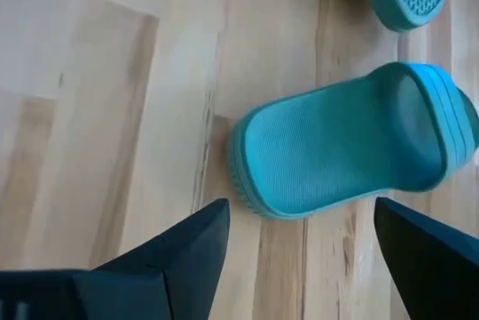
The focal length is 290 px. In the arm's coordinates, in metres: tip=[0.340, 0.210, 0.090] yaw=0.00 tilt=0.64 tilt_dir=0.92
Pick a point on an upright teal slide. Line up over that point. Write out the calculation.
Upright teal slide: at (344, 143)
Where the gripper would land: (244, 206)
Gap right in the picture ≈ 0.078 m
Gap up in the picture ≈ 0.047 m
Picture right, in the arm's axes = (cos(yaw), sin(yaw)) = (cos(0.00), sin(0.00)) = (1.000, 0.000)
Picture up, in the arm's axes = (-sin(yaw), cos(yaw)) = (0.000, 1.000)
Move = gap right × picture right + gap up × picture up = 0.078 × (1.000, 0.000) + 0.047 × (0.000, 1.000) = (0.078, 0.047) m
New position = tip + move = (0.340, 0.210) + (0.078, 0.047) = (0.418, 0.257) m
Length of the move = √(0.078² + 0.047²) = 0.091 m
Lined up to begin with (within 0.02 m)? 0.091 ≥ 0.02, so no
